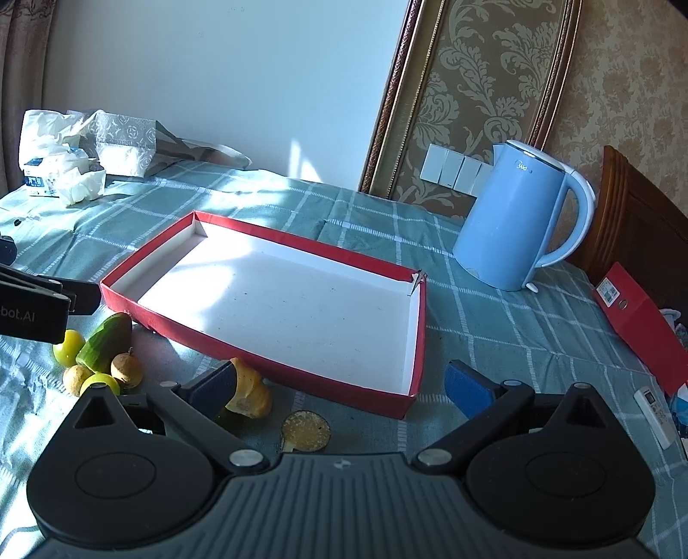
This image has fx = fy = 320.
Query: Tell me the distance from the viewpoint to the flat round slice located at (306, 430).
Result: 20.3 centimeters
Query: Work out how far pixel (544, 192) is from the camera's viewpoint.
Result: 40.2 centimeters
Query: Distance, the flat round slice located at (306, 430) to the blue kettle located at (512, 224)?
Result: 42.9 centimeters
